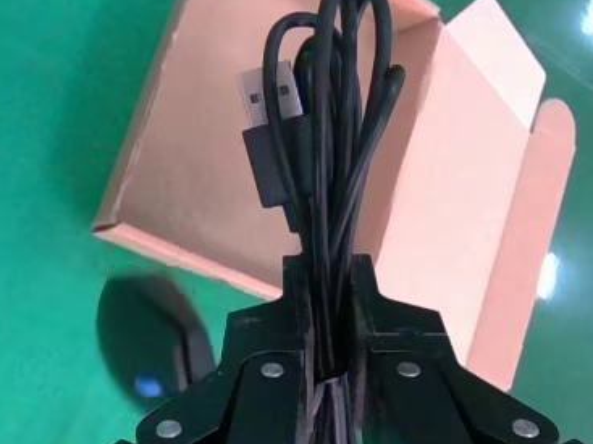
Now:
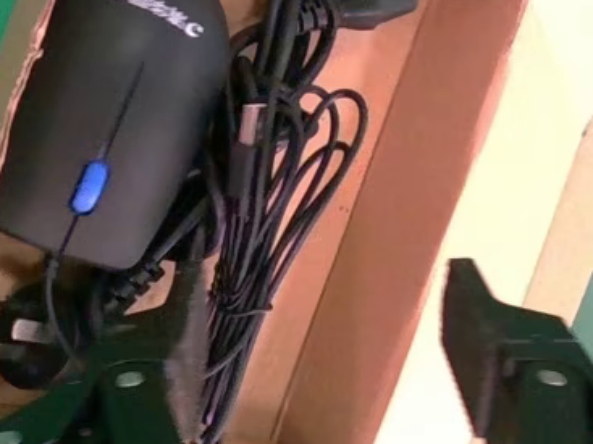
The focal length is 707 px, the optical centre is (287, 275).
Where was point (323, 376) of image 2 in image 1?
hidden
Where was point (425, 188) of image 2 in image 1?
[392, 126]
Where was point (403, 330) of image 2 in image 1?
[378, 210]
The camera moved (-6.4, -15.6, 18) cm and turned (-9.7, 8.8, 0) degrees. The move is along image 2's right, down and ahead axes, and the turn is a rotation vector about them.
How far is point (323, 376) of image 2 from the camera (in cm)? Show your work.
Same point in image 1: hidden, so can't triangulate
Depth by eye ≈ 33.7 cm
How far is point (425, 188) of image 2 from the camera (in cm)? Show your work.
Same point in image 1: (392, 126)
Lens distortion: small
Corrected for the turn = (392, 126) rotated by (9.7, -8.8, 0) degrees = (285, -3)
Disparity in y = -3 − 188 = -191 px
Pixels from centre = -3 − 275 = -278 px
Depth = (focal length × move down − pixels from centre × move ahead) ÷ disparity = (707 × (-15.6) − (-278) × 18) ÷ (-191) = (-11029.2 − (-5004)) ÷ (-191) = -6025.2 ÷ (-191) = 31.5 cm
